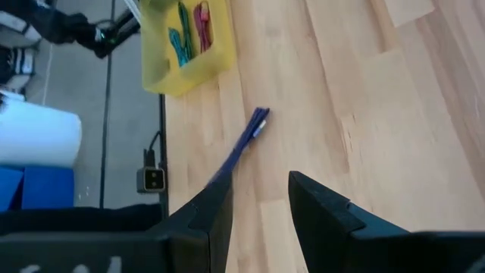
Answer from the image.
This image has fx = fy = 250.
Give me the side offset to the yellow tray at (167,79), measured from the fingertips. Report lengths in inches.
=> left 5.7in
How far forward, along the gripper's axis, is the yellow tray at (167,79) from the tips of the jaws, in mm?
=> 365mm
